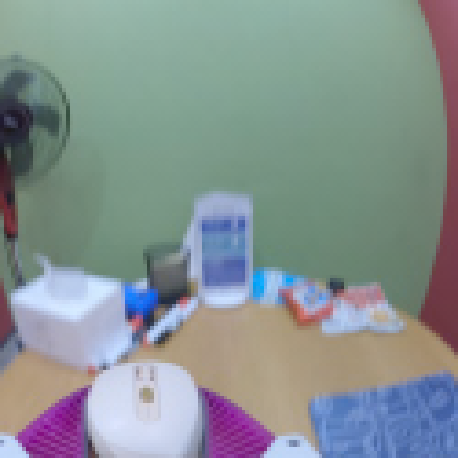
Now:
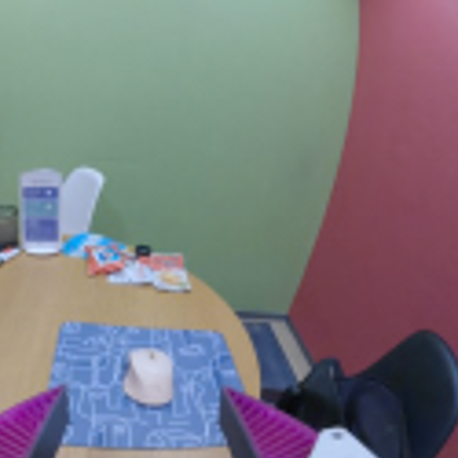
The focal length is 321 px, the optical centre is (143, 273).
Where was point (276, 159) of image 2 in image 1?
[398, 165]
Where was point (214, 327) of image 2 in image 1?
[443, 368]
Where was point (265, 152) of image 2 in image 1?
[387, 158]
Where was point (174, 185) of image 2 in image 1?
[307, 205]
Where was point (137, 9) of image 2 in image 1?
[233, 13]
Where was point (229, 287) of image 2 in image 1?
hidden
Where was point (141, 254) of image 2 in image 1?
[337, 290]
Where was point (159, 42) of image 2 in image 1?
[265, 47]
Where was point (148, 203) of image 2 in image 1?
[282, 228]
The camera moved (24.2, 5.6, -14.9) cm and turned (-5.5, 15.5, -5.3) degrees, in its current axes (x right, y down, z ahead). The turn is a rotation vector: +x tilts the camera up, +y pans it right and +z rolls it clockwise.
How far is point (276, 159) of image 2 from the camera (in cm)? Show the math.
Match in image 1: (398, 165)
Lens distortion: too large to triangulate
Depth ≈ 144.2 cm
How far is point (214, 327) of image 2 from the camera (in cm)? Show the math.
Match in image 1: (443, 368)
Lens distortion: too large to triangulate
Depth ≈ 61.6 cm
